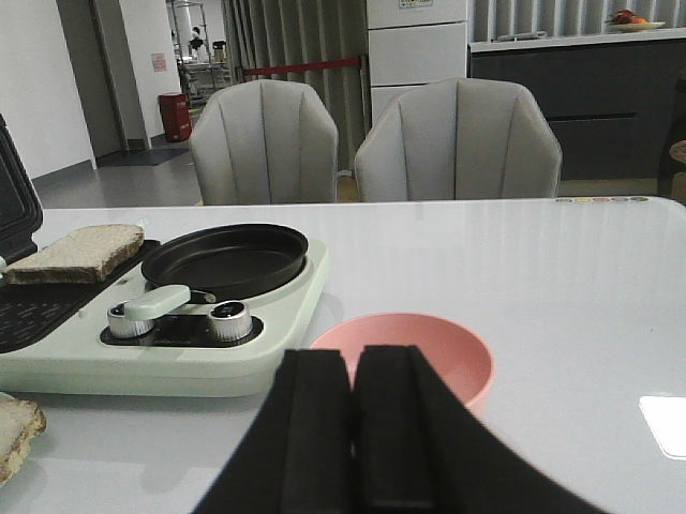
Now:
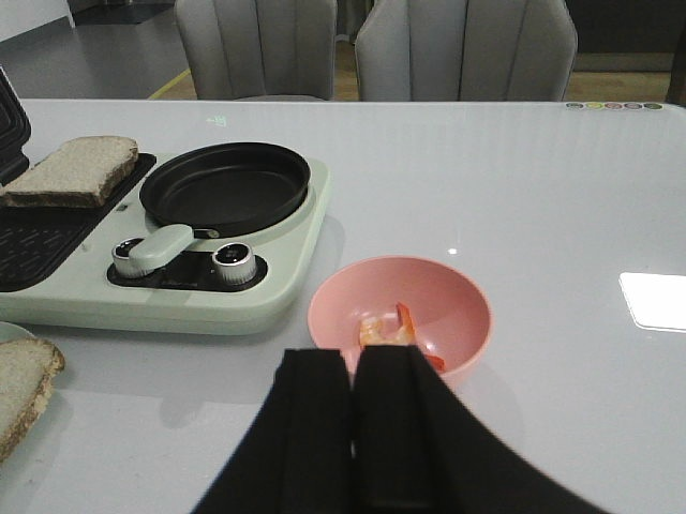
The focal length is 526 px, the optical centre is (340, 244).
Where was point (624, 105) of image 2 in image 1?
[611, 199]
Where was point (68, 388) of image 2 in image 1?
[45, 456]
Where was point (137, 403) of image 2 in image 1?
[118, 470]
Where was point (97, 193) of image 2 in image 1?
[99, 267]
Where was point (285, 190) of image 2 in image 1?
[284, 261]
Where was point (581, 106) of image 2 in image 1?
[570, 201]
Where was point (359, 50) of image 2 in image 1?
[358, 167]
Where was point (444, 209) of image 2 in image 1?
[443, 286]
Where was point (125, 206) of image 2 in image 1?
[126, 280]
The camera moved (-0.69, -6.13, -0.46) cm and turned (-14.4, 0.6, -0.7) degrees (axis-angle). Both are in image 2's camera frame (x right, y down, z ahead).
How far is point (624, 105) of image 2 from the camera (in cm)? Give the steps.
In image 1: (611, 199)
Lens distortion: small
Corrected for the turn = (611, 199) rotated by (14.4, -0.6, 0.7) degrees = (620, 64)
Parallax in y = 64 - 105 = -41 px
Pixels from centre = 64 - 244 = -180 px
Depth = (focal length * move down - pixels from centre * move ahead) / parallax = (526 * (-6.13) - (-180) * (-0.46)) / (-41) = (-3224.38 - 82.8) / (-41) = -3307.18 / (-41) = 80.7 cm
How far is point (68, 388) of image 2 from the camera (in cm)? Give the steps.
In image 1: (45, 456)
Lens distortion: small
Corrected for the turn = (45, 456) rotated by (14.4, -0.6, 0.7) degrees = (55, 311)
Parallax in y = 311 - 388 = -77 px
Pixels from centre = 311 - 244 = 67 px
Depth = (focal length * move down - pixels from centre * move ahead) / parallax = (526 * (-6.13) - 67 * (-0.46)) / (-77) = (-3224.38 - (-30.82)) / (-77) = -3193.56 / (-77) = 41.5 cm
